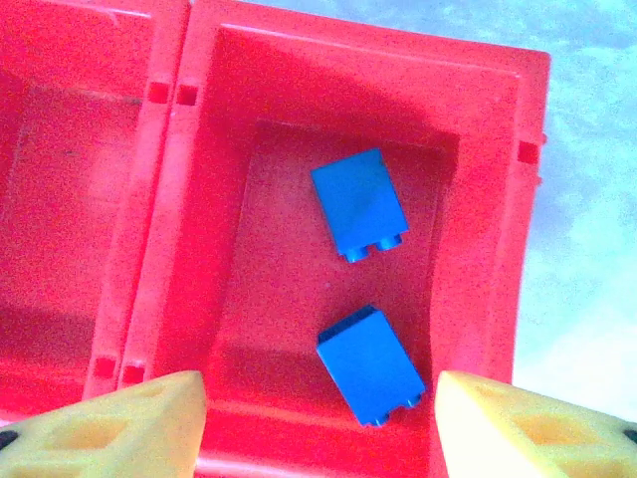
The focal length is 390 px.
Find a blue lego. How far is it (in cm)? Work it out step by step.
Position in the image: (356, 194)
Edges: (327, 218), (395, 193)
Apparent size = sqrt((395 - 327)^2 + (218 - 193)^2) = 72 px
Physical size ≈ 3.1 cm
Depth = focal length * physical size / apparent size = 390 * 3.1 / 72 = 16.8 cm
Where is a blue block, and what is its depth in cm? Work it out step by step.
Position in the image: (370, 367)
Edges: (338, 386), (402, 348)
Apparent size = sqrt((402 - 338)^2 + (386 - 348)^2) = 74 px
Physical size ≈ 3.1 cm
Depth = focal length * physical size / apparent size = 390 * 3.1 / 74 = 16.3 cm
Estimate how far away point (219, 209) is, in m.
0.159
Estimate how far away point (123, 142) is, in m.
0.200
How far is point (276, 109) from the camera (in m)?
0.183
